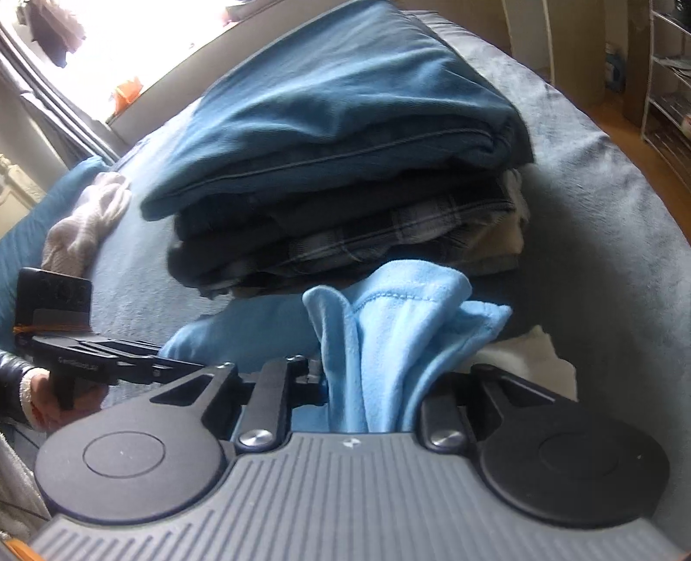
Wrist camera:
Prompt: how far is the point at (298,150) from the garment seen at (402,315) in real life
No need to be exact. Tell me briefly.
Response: About 11 cm.

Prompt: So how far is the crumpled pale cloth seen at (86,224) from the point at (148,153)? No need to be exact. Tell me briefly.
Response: My estimate is 32 cm.

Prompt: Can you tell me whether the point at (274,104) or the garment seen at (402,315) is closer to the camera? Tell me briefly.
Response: The garment seen at (402,315), by the look of it.

